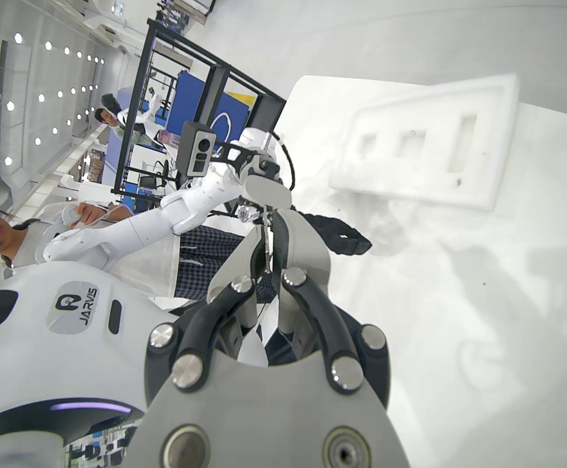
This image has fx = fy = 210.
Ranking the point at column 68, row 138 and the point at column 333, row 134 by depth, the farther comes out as the point at column 68, row 138.
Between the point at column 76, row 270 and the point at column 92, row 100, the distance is 6895 millimetres.
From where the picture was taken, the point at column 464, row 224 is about 327 millimetres away.
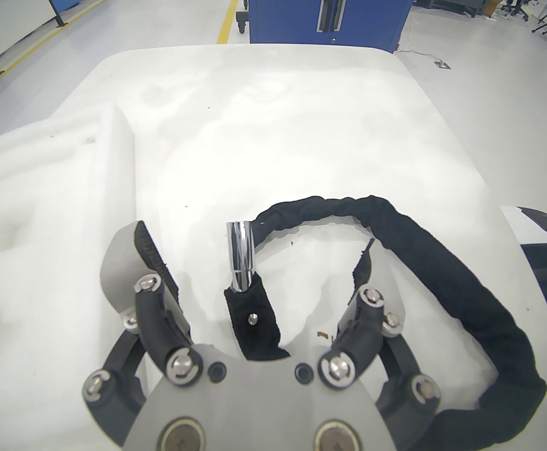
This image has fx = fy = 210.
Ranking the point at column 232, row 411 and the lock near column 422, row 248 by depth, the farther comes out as the lock near column 422, row 248.
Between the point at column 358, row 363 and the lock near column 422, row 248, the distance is 133 millimetres.
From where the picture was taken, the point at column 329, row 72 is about 343 millimetres away.
